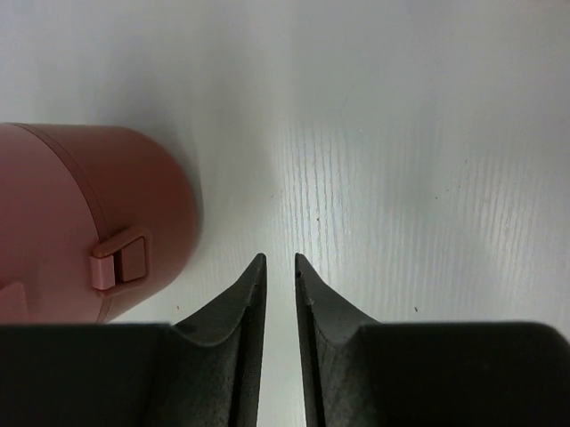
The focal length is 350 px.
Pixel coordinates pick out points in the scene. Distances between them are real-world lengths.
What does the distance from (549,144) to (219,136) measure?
0.663ft

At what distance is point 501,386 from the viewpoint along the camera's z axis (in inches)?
1.19

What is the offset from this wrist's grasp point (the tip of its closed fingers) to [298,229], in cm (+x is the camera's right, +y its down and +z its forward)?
(1.3, -1.0, 9.9)

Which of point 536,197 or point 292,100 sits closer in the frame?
point 536,197

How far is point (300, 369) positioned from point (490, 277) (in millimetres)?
156

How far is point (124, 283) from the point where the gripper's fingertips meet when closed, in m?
0.105

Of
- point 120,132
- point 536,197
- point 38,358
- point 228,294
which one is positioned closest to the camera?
point 38,358

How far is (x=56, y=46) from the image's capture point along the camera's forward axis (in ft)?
0.996

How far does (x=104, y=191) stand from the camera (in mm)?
198

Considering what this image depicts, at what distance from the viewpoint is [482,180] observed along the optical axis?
0.639 feet

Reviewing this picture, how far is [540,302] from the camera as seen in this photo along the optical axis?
7.75 inches

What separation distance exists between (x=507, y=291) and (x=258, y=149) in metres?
0.180

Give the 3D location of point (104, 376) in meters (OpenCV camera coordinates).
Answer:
(-0.016, 0.015, 0.031)

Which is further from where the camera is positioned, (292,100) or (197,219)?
(197,219)

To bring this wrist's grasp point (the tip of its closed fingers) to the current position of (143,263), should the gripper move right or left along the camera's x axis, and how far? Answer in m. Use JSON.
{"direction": "left", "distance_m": 0.083}

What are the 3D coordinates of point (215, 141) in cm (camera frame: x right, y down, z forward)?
(-5.1, -5.4, 26.0)

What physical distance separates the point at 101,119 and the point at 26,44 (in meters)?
0.110

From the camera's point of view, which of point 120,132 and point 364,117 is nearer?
point 364,117

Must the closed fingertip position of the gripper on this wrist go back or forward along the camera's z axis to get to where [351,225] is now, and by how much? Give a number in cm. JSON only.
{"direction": "forward", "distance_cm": 8.3}

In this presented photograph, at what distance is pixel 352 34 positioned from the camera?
0.205 meters

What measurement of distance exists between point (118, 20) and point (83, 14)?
0.040 m

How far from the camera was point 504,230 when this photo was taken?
196 mm

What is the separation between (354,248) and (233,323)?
0.546 ft

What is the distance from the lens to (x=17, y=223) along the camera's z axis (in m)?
0.153

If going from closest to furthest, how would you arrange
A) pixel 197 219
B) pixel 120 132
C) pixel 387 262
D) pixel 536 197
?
pixel 536 197 → pixel 387 262 → pixel 120 132 → pixel 197 219

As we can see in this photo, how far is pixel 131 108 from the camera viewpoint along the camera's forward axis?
0.285m

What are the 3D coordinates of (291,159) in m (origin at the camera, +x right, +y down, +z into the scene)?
(0.006, -0.037, 0.238)
